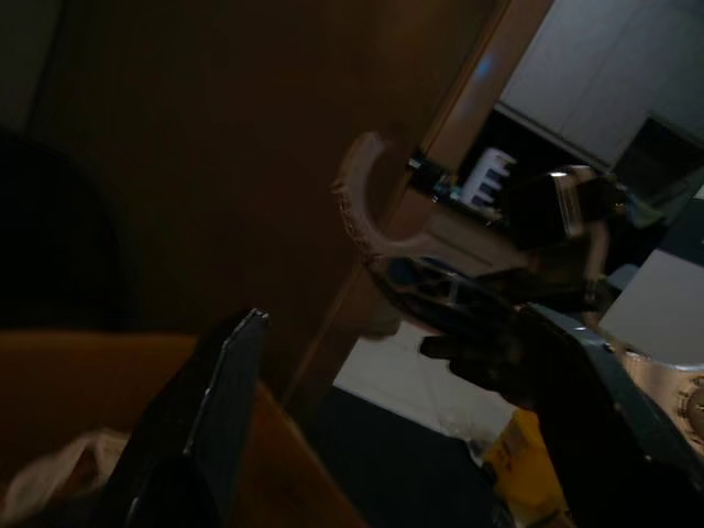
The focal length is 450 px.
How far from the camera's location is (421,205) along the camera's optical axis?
25.24 inches

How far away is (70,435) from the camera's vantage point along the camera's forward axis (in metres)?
0.509

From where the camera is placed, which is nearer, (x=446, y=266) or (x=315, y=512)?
(x=446, y=266)

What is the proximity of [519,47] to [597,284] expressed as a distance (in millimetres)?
498

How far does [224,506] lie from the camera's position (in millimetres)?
73

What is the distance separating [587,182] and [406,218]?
0.430 m

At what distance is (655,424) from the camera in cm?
7.0

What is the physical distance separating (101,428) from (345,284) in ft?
1.190

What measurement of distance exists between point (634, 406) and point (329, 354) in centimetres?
65.2

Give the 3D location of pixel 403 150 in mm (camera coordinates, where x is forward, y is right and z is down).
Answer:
(622, 62, -154)

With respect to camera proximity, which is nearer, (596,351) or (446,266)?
(596,351)

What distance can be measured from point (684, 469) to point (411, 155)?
58.7cm

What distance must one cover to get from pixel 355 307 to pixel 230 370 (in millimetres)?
600

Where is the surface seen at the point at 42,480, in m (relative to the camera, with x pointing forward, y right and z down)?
(0.406, -0.292, 0.202)

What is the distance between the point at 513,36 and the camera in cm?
58.7

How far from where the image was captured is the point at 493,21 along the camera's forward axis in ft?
1.878

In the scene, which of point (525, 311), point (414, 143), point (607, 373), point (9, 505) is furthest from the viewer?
point (414, 143)

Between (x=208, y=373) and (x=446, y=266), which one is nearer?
(x=208, y=373)

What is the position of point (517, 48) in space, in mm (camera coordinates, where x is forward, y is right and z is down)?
(596, 212, -284)

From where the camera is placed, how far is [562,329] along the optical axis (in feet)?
0.295

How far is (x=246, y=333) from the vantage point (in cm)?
9.5

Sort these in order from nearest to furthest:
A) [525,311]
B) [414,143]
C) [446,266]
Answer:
[525,311] < [446,266] < [414,143]

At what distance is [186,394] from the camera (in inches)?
2.90
